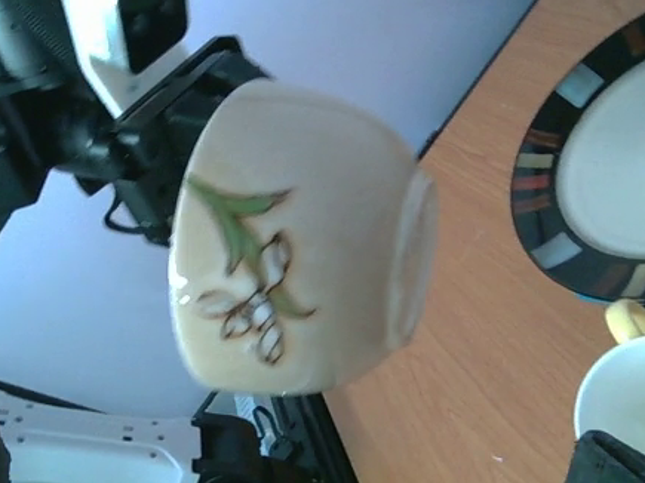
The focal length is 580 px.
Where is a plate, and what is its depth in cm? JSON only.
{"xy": [633, 182], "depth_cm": 39.0}
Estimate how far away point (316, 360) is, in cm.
17.9
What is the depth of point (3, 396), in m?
0.494
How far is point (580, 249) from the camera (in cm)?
39.5
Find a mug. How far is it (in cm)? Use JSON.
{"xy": [304, 234], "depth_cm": 16.8}
